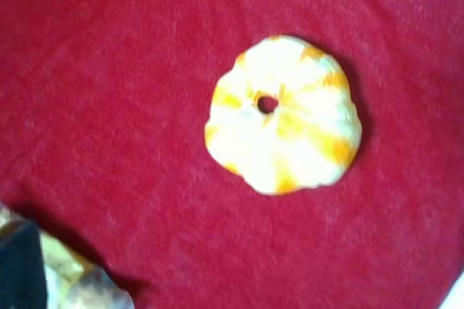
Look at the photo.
Is the pumpkin's width bigger than 20 centimeters?
Nope.

The pumpkin is how far from the camera? Give it in centimetres. Round it.
41 centimeters.

